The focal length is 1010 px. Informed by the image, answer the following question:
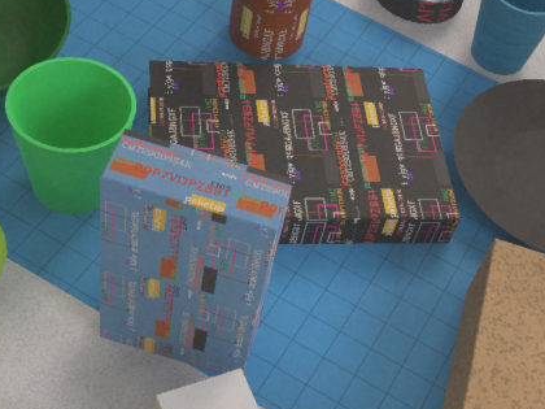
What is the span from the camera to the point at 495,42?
841 millimetres

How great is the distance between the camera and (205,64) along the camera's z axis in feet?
2.578

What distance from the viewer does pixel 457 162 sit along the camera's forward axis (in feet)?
2.530

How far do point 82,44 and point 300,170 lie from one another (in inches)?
8.69

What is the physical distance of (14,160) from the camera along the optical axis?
74.5 centimetres

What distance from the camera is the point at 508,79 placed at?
86.8cm

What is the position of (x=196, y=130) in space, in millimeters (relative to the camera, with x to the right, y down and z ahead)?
(-55, -54, 744)

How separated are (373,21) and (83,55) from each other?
0.830 ft

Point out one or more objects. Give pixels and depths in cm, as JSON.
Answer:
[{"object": "book", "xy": [319, 140], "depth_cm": 75.5}]

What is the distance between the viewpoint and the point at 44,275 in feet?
2.264

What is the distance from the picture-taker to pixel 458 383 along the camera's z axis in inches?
25.04

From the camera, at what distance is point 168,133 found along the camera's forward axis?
29.11 inches

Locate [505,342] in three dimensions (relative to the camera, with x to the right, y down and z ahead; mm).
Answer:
(145, 86, 626)
